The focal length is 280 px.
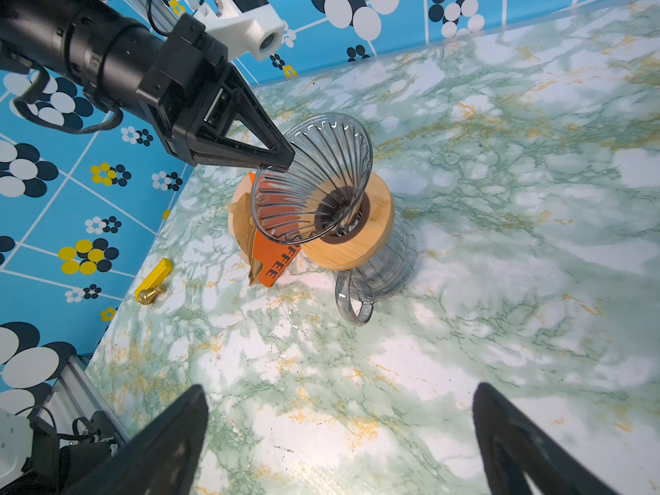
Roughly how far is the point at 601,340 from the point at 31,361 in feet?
3.046

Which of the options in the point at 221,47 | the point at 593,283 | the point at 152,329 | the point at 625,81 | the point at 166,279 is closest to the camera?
the point at 221,47

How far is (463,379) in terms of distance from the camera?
10.16 inches

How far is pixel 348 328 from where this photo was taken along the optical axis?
335mm

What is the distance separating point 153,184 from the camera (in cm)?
71.6

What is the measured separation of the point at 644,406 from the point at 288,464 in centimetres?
31.9

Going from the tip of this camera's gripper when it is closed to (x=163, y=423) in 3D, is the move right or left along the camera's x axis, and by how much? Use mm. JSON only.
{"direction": "left", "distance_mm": 47}

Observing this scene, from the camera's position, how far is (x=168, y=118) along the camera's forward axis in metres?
0.191

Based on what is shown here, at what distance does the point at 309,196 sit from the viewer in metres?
0.263

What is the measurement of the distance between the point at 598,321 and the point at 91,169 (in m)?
0.870

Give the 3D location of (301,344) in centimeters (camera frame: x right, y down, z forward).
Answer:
(-3.4, 11.7, 35.9)

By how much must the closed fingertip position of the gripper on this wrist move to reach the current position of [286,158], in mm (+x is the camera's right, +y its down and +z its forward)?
(-39, -122, 148)

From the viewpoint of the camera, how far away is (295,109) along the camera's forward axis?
0.578 meters

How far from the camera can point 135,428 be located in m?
0.455

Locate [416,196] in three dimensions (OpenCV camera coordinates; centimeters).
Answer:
(11.4, -6.3, 35.6)

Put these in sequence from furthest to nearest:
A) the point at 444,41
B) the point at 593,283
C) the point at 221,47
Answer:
the point at 444,41 > the point at 593,283 > the point at 221,47

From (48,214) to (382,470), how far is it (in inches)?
29.15

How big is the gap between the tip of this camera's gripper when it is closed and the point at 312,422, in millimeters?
259

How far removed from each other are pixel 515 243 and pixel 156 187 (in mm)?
788

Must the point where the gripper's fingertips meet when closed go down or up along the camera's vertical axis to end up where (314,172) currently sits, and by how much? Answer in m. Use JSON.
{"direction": "up", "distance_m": 0.114}

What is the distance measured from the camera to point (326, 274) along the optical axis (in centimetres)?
38.1

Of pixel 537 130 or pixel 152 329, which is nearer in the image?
pixel 537 130

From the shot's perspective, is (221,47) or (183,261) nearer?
(221,47)

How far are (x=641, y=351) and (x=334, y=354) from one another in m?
0.269

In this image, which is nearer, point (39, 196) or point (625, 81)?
point (625, 81)

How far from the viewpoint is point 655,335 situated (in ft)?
0.672

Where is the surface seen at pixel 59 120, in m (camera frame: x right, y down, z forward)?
(-0.539, -0.238, 0.565)
